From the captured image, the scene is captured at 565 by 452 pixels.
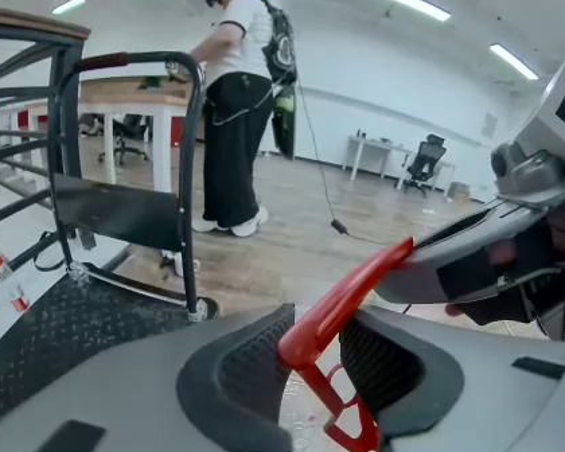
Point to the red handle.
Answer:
(345, 291)

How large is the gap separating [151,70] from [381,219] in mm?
5476

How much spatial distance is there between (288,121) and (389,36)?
4.016 metres

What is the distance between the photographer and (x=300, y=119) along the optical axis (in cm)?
378.5

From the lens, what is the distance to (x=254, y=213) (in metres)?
1.272

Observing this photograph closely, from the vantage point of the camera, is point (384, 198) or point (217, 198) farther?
point (384, 198)

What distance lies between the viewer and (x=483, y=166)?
3551 millimetres

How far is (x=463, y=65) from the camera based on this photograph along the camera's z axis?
2.555 meters

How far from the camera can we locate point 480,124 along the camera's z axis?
3.091 m

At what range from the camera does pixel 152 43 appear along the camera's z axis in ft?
10.547

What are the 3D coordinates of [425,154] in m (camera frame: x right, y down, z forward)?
(2.429, -1.205, 2.867)

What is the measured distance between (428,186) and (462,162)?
41.31 inches

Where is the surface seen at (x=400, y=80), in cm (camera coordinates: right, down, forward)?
(227.3, -288.0, 305.8)

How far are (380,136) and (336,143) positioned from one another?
3.068 feet

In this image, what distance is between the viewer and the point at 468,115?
10.065 ft

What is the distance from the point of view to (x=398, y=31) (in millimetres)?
2556

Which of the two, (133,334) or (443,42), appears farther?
(443,42)

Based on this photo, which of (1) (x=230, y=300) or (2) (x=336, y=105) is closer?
(1) (x=230, y=300)
